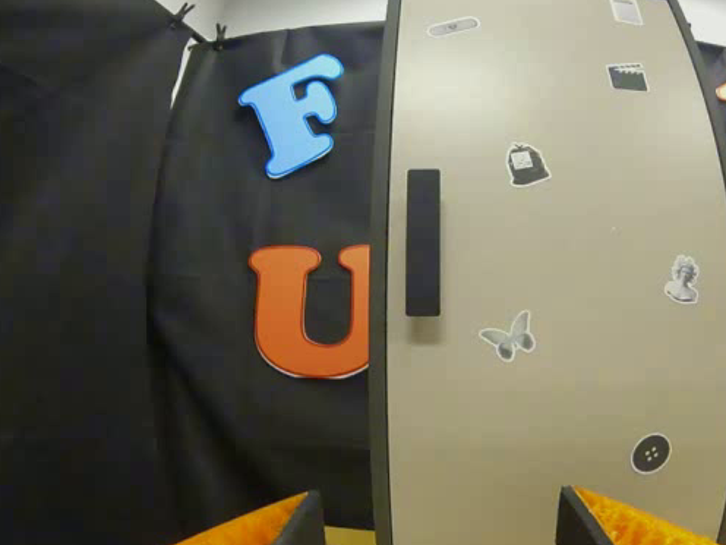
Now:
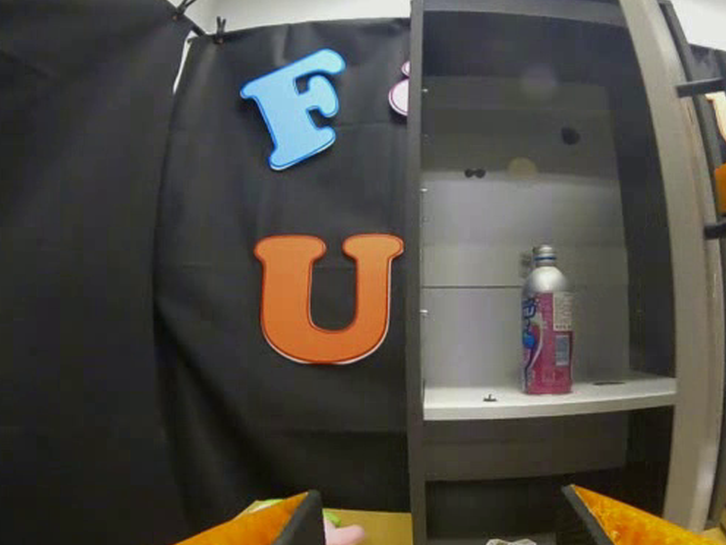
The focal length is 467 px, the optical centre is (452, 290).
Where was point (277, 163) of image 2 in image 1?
[273, 171]
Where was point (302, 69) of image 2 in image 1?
[300, 75]
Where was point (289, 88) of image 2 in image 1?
[286, 94]
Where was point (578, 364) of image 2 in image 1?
hidden
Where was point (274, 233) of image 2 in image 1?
[269, 243]
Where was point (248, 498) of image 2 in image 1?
[241, 508]
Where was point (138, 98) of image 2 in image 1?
[134, 107]
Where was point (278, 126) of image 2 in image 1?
[275, 134]
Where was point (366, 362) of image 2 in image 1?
[360, 377]
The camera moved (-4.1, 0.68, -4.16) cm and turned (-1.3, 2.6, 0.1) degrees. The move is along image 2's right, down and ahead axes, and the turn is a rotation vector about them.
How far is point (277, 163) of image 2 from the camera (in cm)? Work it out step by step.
Same point in image 1: (273, 171)
Lens distortion: too large to triangulate
Depth by eye: about 92.5 cm
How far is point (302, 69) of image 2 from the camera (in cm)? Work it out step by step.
Same point in image 1: (300, 75)
Lens distortion: too large to triangulate
Depth by eye: about 96.3 cm
